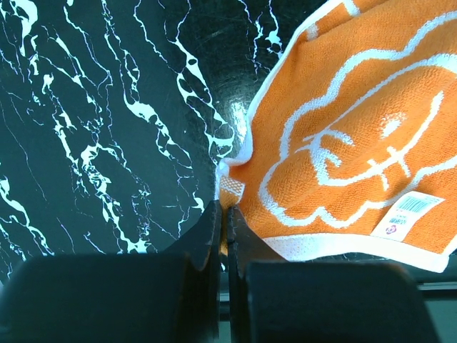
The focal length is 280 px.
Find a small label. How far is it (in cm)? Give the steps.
Pixel: (413, 205)
Opposite edges: (382, 237), (426, 194)
Span in the image = sqrt((426 - 382)^2 + (237 - 194)^2) = 62 px
Actual span ≈ 4.5 cm
Distance = focal length * actual span / span in the image = 280 * 4.5 / 62 = 20.3 cm
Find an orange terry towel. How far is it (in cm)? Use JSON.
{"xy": [353, 114], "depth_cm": 17.7}
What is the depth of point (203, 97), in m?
0.230
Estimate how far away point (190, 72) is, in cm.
22.6
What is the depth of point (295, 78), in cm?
20.4
